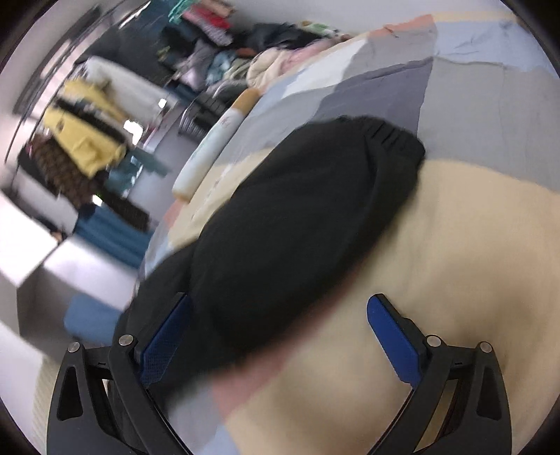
is pixel <324, 75> more distant from the lens than pixel <145, 131>
Reply YES or NO.
NO
Give the depth of pixel <154, 185> relative to the camera. Measure in centimetres. A rough figure will do. Tell me briefly.
I'd estimate 181 centimeters.
In terms of distance from the camera, does pixel <276, 372> exceed pixel <199, 197>? Reply YES or NO.
NO
How far off is pixel <145, 131> from pixel <154, 185> (centimetres)? A rough figure will do. Tell me briefly.
That's roughly 54 centimeters.
What's the distance between pixel <324, 75> and pixel <199, 197> (centimetres)? A rough figure will do. Tell me briefly.
The distance is about 37 centimeters.
